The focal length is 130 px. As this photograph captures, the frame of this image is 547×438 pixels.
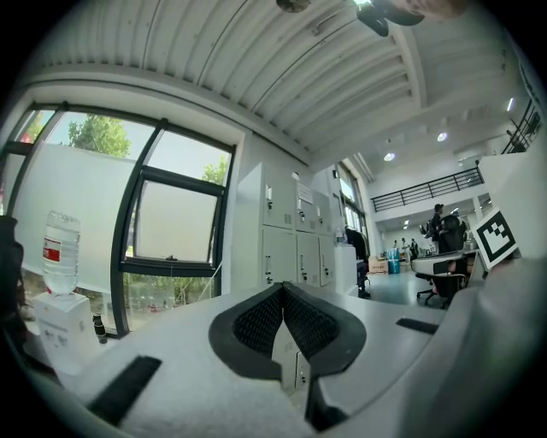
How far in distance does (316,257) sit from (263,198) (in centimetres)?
64.9

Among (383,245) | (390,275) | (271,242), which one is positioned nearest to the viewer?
(271,242)

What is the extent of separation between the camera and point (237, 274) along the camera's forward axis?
849mm

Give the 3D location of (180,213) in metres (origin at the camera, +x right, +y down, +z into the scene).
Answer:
(-0.971, -0.059, 1.134)

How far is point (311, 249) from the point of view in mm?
991

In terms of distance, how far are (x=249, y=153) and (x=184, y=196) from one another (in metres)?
0.837

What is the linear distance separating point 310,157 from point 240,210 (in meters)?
1.689

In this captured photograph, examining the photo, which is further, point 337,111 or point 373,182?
point 373,182

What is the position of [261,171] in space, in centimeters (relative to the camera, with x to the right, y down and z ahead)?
(-9.8, -31.8, 82.7)

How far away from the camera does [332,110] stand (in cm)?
129.2

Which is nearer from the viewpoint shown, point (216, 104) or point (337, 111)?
point (216, 104)

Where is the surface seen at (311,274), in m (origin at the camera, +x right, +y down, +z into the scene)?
(0.267, 0.422, 0.931)

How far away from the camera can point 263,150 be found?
59.88 inches

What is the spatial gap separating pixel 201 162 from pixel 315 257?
156.7 cm

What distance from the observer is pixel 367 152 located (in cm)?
444.4

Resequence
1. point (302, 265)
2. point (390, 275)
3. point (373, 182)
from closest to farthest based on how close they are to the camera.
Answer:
point (302, 265) < point (390, 275) < point (373, 182)

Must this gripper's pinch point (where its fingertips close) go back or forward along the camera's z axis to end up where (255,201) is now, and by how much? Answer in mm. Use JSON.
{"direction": "forward", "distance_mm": 697}

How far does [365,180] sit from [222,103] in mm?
6741

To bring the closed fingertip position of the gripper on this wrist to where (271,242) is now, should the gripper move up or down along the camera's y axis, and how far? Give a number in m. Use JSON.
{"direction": "down", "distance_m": 0.085}

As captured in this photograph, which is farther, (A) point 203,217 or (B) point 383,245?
(B) point 383,245

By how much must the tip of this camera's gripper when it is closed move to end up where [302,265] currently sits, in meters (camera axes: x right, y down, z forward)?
(0.172, 0.276, 0.768)

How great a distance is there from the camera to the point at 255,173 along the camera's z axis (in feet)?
2.901

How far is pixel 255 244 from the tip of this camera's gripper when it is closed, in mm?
621

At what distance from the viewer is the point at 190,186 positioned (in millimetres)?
1134

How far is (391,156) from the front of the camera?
4401mm

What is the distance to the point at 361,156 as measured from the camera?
14.818 feet

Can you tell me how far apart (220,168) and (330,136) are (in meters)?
1.669
